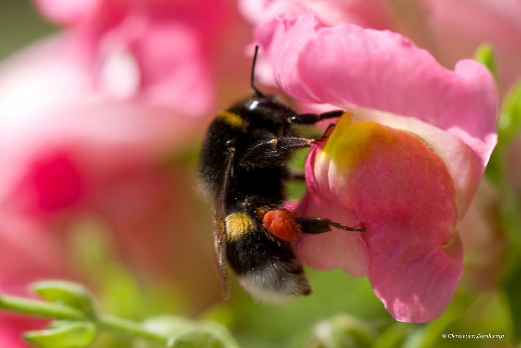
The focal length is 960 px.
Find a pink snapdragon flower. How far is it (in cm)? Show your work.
Position in the image: (387, 155)
Opposite edges: (350, 25), (433, 318)
Size in pixels = sqrt((433 - 350)^2 + (318 - 25)^2) = 305 px
Actual size: about 2.3 cm
Depth = focal length * actual size / size in pixels = 960 * 2.3 / 305 = 7.2 cm
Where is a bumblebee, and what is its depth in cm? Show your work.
Position in the image: (258, 195)
Opposite edges: (256, 47), (267, 300)
Size in pixels = sqrt((267 - 256)^2 + (300 - 47)^2) = 253 px
Actual size: about 2.3 cm
Depth = focal length * actual size / size in pixels = 960 * 2.3 / 253 = 8.7 cm
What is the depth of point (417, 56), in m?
0.068
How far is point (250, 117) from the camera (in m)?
0.088
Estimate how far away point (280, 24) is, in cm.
7.6
